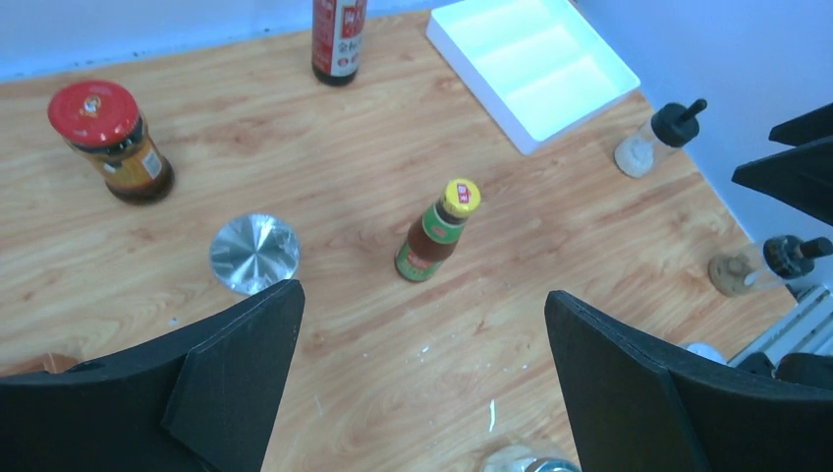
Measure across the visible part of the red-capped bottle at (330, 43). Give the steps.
Actual size ~ 6.1 cm
Edge pixels: (312, 43), (360, 43)
Apparent size = 360 - 312 = 48 px
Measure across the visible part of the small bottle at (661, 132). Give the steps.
Actual size ~ 6.0 cm
Edge pixels: (650, 118), (675, 151)
Apparent size = sqrt((675 - 650)**2 + (151 - 118)**2) = 41 px
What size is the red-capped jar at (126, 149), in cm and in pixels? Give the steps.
Actual size ~ 14.0 cm
Edge pixels: (69, 85), (167, 194)
Apparent size = sqrt((167 - 69)**2 + (194 - 85)**2) = 147 px
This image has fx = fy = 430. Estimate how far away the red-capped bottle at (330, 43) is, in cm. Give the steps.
Depth = focal length * actual size / apparent size = 430 * 6.1 / 48 = 54.6 cm
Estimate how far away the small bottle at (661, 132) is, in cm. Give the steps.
Depth = focal length * actual size / apparent size = 430 * 6.0 / 41 = 62.9 cm
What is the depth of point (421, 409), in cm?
47.0
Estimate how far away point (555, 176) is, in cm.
64.2
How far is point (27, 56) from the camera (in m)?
0.497
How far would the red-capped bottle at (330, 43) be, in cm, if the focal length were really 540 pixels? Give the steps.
Depth = focal length * actual size / apparent size = 540 * 6.1 / 48 = 68.6 cm
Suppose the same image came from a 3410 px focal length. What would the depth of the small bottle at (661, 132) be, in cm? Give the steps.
Depth = focal length * actual size / apparent size = 3410 * 6.0 / 41 = 499.0 cm
